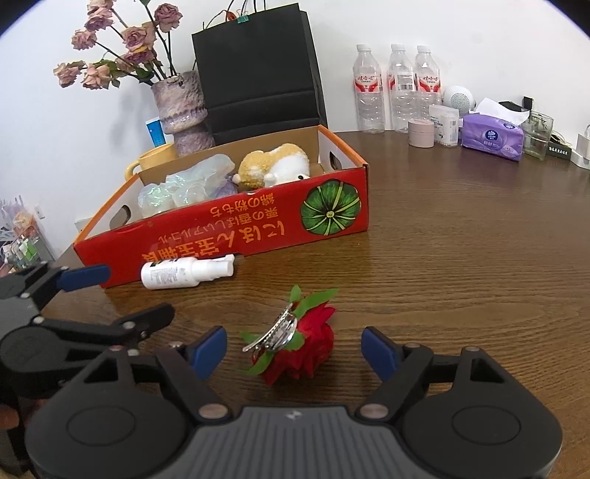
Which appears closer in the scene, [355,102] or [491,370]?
[491,370]

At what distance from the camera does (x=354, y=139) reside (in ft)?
1.830

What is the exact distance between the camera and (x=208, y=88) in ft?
1.647

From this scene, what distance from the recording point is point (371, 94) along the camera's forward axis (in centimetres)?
51.6

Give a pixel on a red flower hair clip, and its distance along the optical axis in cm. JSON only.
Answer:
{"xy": [295, 340], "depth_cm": 14.7}

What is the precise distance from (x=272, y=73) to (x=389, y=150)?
28.5 centimetres

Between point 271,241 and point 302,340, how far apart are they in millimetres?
147

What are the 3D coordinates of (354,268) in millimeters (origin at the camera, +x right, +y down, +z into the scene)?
(53, 2, 241)

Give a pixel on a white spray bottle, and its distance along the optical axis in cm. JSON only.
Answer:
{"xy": [186, 272], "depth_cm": 24.1}

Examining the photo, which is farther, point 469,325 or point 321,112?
point 321,112

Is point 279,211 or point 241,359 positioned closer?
point 241,359

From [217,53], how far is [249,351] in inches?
23.31

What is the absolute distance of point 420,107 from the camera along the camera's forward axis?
51.3cm

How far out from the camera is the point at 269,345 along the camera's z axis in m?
0.155

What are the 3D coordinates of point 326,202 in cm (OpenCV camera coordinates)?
(2.9, -5.8, 25.1)

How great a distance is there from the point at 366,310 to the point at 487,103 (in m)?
0.597

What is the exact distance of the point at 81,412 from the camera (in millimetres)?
43

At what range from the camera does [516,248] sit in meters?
0.220

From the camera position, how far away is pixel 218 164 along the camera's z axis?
34.2 centimetres

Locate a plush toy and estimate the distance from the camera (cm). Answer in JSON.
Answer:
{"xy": [274, 165], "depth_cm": 34.8}

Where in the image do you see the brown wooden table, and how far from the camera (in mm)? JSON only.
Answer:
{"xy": [460, 258], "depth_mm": 226}

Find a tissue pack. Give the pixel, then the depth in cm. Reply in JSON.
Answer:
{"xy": [492, 138], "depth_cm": 39.8}

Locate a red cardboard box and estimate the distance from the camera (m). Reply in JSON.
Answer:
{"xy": [236, 235], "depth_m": 0.263}
